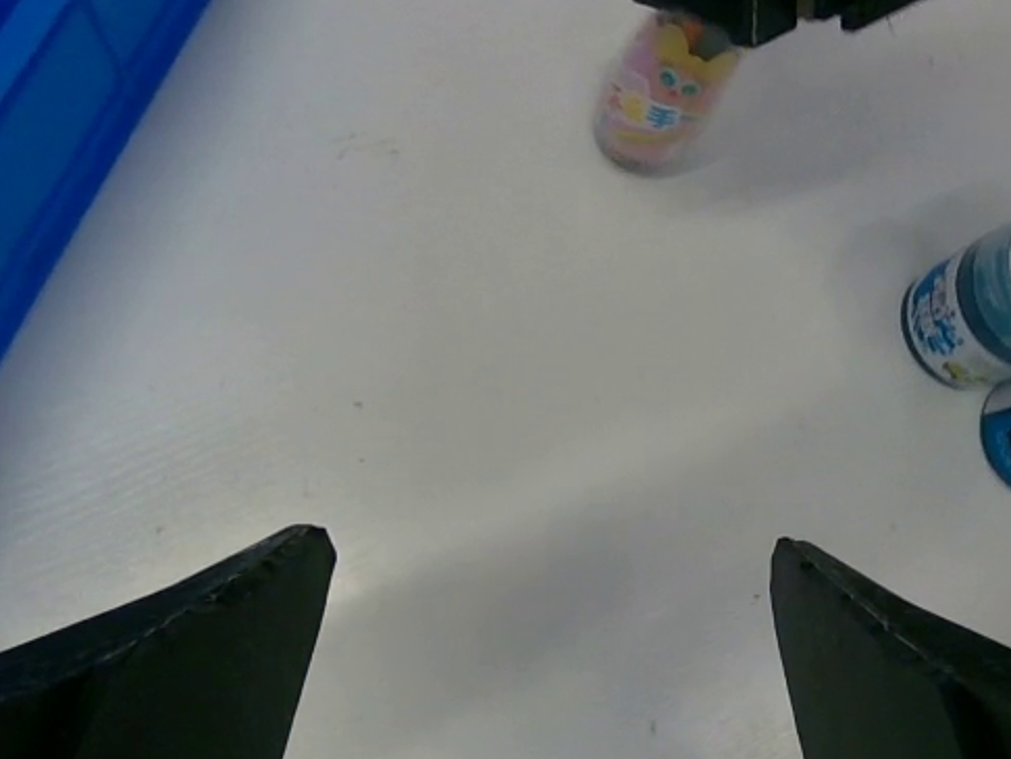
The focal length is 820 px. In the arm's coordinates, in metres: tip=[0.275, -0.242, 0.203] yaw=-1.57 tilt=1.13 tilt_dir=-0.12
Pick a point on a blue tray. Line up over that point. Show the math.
Blue tray: at (44, 53)
Spot straight below the gripper: (441, 603)
Gap right in the picture ≈ -0.139 m
Gap up in the picture ≈ 0.160 m
Picture right, in the arm's axes = (cos(yaw), sin(yaw)) = (cos(-1.57), sin(-1.57)) = (0.001, -1.000)
Picture up, in the arm's axes = (-sin(yaw), cos(yaw)) = (1.000, 0.001)
Move = gap right × picture right + gap up × picture up = -0.139 × (0.001, -1.000) + 0.160 × (1.000, 0.001) = (0.160, 0.139) m
Goal = tip + move = (0.275, -0.242) + (0.160, 0.139) = (0.435, -0.103) m
Distance to move = √(0.160² + 0.139²) = 0.212 m
Lined up before moving (within 0.02 m)? 0.212 ≥ 0.02, so no
